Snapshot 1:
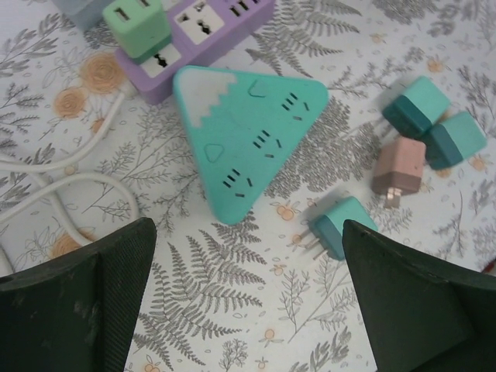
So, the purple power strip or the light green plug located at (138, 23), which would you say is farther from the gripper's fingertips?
purple power strip
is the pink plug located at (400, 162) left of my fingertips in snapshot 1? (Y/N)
N
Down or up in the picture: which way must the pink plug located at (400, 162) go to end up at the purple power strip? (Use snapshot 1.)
up
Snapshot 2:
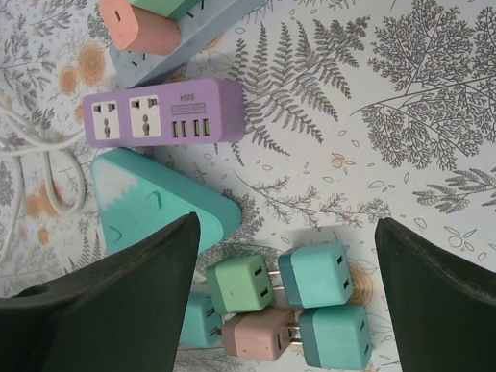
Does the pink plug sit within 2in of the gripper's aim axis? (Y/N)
N
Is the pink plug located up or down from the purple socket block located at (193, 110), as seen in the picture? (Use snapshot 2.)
up
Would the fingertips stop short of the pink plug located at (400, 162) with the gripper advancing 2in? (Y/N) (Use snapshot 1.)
Y
